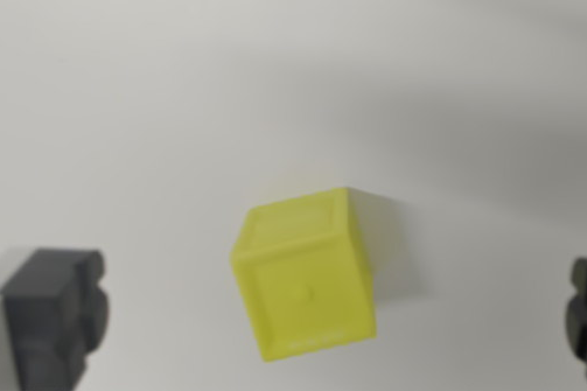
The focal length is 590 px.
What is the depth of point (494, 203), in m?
0.31
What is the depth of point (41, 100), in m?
0.30
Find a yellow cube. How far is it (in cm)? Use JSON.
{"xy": [299, 260], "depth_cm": 26.0}
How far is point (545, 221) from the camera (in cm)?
30.9
